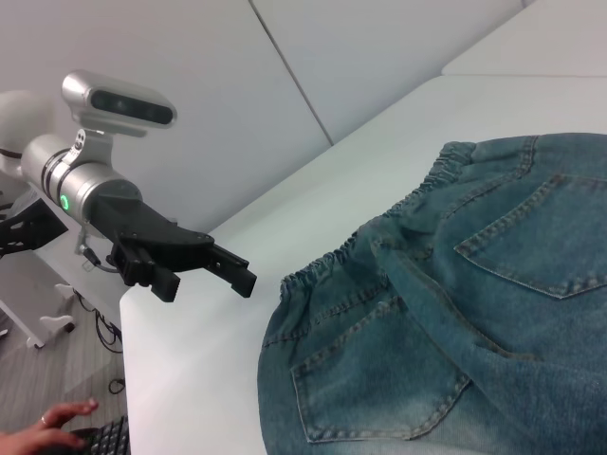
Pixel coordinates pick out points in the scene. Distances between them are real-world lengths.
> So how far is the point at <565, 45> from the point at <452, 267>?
around 43.8 centimeters
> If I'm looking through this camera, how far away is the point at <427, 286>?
around 43.6 centimeters
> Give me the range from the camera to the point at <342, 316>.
around 49.7 centimeters
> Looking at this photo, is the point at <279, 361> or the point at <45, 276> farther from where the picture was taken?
the point at <45, 276>
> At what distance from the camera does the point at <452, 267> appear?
around 47.3 centimeters
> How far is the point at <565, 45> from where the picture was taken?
around 74.7 centimeters
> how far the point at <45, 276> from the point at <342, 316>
around 266.5 centimeters
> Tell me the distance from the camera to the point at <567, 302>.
around 38.1 centimeters
